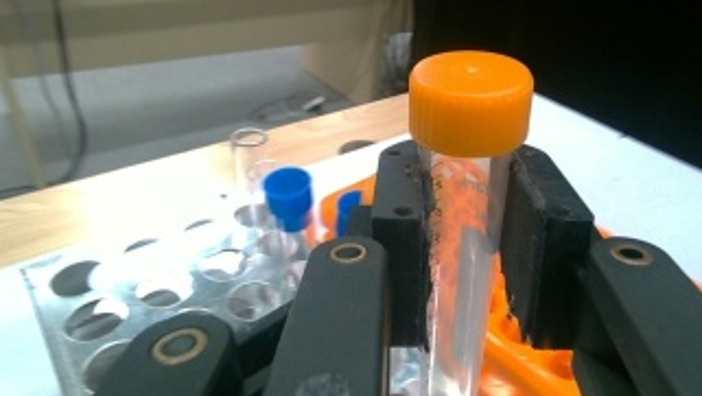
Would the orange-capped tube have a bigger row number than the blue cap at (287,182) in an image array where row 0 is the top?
no
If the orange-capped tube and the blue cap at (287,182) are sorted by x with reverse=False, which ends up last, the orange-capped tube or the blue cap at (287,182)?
the orange-capped tube
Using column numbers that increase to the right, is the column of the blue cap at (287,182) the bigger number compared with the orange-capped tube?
no
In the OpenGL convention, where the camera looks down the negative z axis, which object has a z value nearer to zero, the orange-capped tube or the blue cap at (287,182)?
the orange-capped tube
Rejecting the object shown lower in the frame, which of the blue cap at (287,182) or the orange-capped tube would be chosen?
the orange-capped tube
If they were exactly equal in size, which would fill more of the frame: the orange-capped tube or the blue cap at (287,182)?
the orange-capped tube
